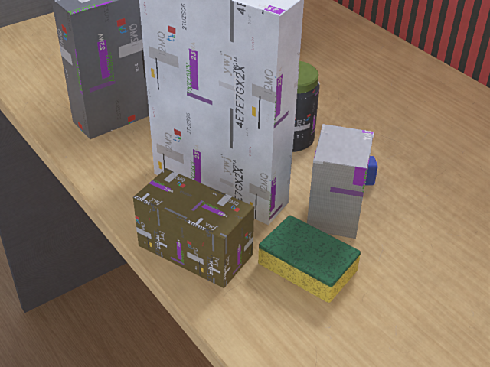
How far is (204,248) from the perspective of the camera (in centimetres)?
83.2

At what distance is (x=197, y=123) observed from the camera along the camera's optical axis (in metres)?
0.906

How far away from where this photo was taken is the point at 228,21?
2.573 feet

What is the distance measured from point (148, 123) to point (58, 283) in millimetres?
836

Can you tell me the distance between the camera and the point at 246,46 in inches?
31.07

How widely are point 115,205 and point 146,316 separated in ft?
2.864

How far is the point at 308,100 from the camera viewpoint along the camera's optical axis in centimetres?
99.9

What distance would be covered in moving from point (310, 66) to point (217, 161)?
21.1cm

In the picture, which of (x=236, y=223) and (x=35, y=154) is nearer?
(x=236, y=223)

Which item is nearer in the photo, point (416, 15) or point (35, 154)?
point (416, 15)

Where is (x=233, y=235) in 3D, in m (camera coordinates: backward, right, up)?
(-0.820, -0.014, -0.060)

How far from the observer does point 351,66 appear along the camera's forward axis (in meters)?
1.248

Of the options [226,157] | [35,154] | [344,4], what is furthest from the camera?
[35,154]

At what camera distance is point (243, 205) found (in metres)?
0.844

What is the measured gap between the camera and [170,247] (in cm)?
87.0

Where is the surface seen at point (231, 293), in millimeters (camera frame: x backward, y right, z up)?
(-851, -16, -132)

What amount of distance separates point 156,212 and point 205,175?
5.15 inches
